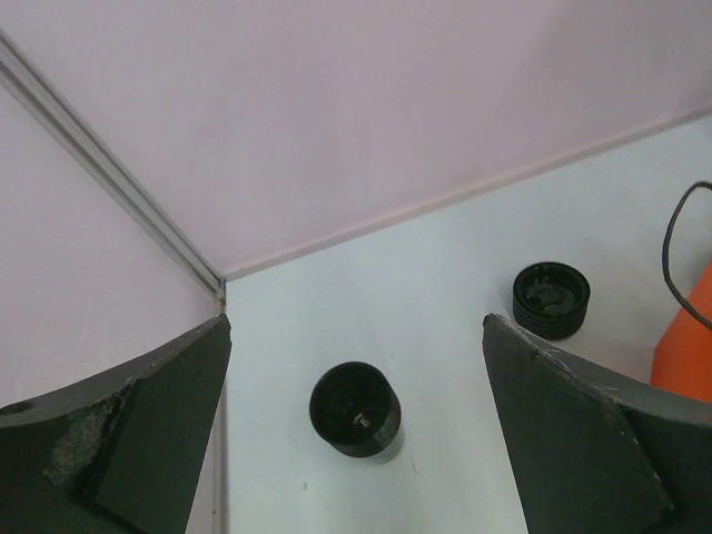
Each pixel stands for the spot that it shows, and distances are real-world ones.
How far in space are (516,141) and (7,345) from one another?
2.373ft

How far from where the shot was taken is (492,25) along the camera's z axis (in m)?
0.569

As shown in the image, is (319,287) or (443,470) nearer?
(443,470)

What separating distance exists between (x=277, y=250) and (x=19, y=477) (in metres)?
0.746

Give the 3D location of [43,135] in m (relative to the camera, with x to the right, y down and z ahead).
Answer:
(-0.371, -0.159, 0.504)

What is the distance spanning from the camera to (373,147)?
2.212 feet

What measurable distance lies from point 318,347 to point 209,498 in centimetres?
24.4

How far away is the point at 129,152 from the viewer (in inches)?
23.58

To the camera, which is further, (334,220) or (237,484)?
(334,220)

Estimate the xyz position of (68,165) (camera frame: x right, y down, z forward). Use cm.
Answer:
(-35.8, -12.9, 52.9)

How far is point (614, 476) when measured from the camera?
72mm

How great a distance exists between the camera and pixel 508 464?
49.9cm

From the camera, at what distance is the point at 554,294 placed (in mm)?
560

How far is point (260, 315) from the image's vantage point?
0.728 metres

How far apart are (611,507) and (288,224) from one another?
28.00 inches

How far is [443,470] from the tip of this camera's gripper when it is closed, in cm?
43.7

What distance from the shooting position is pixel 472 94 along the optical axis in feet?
2.096

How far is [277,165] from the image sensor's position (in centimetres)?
66.2

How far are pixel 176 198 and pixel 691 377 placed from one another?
0.672 metres

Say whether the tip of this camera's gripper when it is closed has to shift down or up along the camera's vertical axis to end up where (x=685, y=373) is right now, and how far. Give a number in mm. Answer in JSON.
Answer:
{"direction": "down", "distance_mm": 72}

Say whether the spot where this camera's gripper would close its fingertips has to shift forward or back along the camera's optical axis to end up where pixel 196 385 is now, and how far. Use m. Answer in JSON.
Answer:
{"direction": "back", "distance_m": 0.032}

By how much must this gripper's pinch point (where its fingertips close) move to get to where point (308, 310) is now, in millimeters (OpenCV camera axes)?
(-81, 48, 556)

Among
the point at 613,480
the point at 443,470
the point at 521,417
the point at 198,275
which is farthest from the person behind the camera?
the point at 198,275

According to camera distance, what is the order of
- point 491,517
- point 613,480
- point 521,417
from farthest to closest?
point 491,517 > point 521,417 > point 613,480

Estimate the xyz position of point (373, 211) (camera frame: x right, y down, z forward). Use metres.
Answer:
(0.024, -0.104, 0.775)

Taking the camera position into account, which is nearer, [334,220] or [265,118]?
[265,118]

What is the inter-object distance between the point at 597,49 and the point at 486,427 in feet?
1.823
